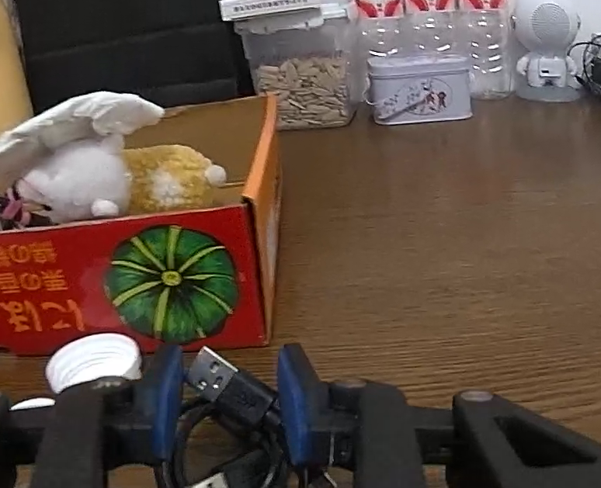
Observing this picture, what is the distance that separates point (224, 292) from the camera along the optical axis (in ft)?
0.80

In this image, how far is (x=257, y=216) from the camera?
0.773 feet

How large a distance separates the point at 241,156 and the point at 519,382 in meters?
0.30

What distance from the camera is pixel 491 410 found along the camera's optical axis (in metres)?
0.09

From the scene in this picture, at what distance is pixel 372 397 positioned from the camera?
0.09m

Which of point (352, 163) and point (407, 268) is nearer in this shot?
point (407, 268)

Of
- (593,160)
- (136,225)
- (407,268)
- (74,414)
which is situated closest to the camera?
(74,414)

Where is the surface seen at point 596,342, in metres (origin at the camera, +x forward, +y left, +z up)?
(0.230, -0.132, -0.044)

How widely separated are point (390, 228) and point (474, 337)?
0.12 m

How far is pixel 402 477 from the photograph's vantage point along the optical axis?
69 mm

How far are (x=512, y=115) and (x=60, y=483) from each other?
599mm

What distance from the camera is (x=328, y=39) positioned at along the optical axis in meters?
0.56

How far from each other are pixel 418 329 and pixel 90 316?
15.0cm

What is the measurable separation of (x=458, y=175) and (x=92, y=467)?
0.40m

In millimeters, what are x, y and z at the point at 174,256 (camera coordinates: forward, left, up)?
(236, 52, -5)

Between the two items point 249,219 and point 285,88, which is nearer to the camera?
point 249,219

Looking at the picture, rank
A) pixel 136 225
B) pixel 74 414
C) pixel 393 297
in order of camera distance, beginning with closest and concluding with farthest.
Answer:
pixel 74 414
pixel 136 225
pixel 393 297

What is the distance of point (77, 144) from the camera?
294mm

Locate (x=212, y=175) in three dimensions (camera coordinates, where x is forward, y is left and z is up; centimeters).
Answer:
(36.8, 5.7, 4.4)

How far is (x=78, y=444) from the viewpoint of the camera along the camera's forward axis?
0.235 feet

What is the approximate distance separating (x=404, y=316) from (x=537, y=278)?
78 millimetres

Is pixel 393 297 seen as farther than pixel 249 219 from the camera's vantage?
Yes

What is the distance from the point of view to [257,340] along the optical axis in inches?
10.10
